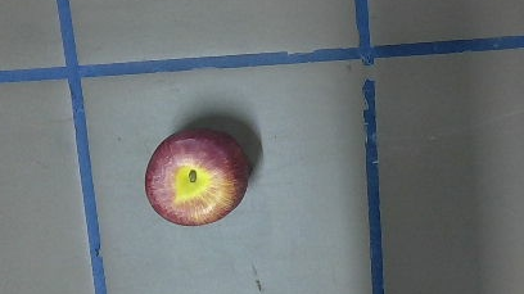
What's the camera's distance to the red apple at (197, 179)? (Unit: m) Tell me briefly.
The red apple at (197, 179) sits 0.440 m from the camera.
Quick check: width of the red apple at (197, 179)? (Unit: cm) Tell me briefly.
Measured across, the red apple at (197, 179) comes to 7.6 cm.
